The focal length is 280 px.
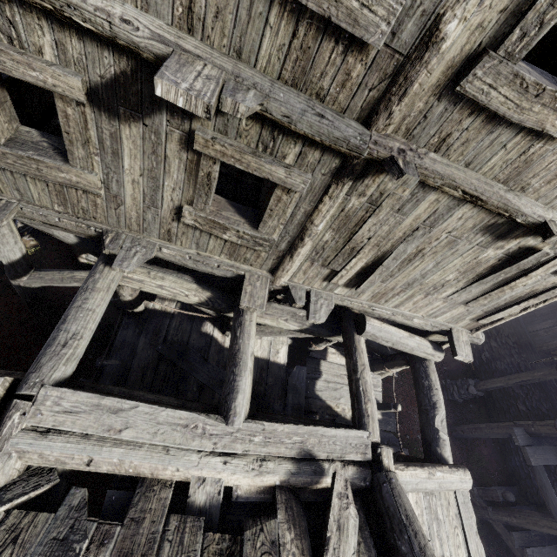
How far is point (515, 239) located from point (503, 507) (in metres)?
9.86

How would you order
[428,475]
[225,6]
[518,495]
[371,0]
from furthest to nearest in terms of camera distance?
1. [518,495]
2. [428,475]
3. [225,6]
4. [371,0]

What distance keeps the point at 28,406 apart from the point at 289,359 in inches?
271

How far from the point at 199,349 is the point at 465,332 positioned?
19.9 ft

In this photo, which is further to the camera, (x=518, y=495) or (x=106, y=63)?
(x=518, y=495)

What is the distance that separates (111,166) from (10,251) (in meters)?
3.18

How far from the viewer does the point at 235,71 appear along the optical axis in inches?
96.0

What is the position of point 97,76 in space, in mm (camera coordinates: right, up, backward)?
(-1706, 1911, -2631)

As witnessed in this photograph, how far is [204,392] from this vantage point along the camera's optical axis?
642 centimetres

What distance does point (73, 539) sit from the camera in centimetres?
248

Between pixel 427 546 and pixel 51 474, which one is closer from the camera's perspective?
pixel 51 474

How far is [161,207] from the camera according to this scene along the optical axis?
3873mm

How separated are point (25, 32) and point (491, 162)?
460 centimetres

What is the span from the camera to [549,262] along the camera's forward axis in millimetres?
4082

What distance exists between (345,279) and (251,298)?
164 cm

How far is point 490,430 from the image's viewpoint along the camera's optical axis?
9359mm

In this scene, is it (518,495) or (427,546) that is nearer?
(427,546)

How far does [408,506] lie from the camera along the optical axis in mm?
3553

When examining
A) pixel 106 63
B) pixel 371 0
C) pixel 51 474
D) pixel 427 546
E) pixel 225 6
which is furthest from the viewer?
pixel 427 546

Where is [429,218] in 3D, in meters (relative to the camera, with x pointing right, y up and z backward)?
(1.97, 0.78, -3.64)

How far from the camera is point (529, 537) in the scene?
8375 millimetres

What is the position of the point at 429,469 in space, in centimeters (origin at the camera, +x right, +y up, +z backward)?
(248, -314, -458)

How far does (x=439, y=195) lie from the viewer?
3.34 m
